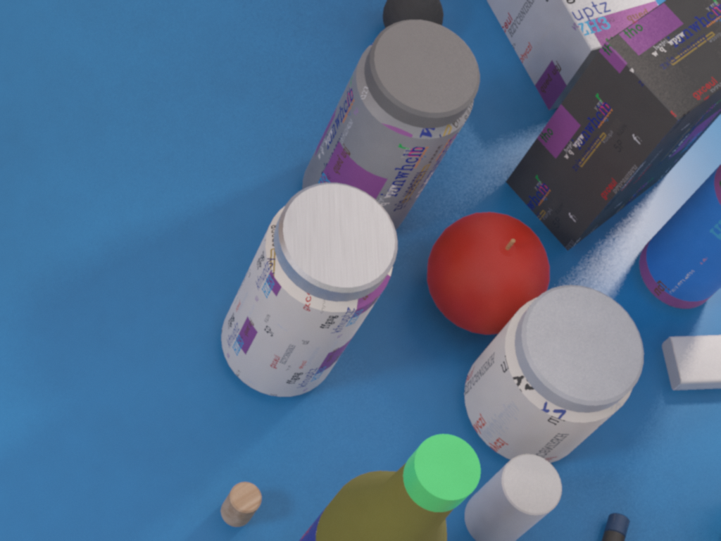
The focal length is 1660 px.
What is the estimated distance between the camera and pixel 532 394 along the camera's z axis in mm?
915

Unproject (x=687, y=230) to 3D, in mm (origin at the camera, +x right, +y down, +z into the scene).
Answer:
(198, -24, 1002)

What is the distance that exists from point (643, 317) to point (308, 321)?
280mm

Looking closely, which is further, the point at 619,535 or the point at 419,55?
the point at 619,535

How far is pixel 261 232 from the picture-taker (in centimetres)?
100.6

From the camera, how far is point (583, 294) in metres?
0.93

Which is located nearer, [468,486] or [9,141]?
[468,486]

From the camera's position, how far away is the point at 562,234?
3.457 ft

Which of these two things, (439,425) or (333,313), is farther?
(439,425)

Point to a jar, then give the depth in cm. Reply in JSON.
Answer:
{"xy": [554, 373], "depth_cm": 90.4}

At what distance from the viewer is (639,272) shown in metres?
1.07

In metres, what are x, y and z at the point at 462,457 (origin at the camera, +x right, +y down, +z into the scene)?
(0.044, 0.081, 0.718)

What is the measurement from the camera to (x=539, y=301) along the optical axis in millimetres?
922

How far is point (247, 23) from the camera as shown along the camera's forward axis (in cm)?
107.0

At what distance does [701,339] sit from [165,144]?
35.6 centimetres

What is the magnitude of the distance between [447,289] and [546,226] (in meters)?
0.12

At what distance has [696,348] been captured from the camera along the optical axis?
3.401 ft

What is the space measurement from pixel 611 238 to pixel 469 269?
150mm
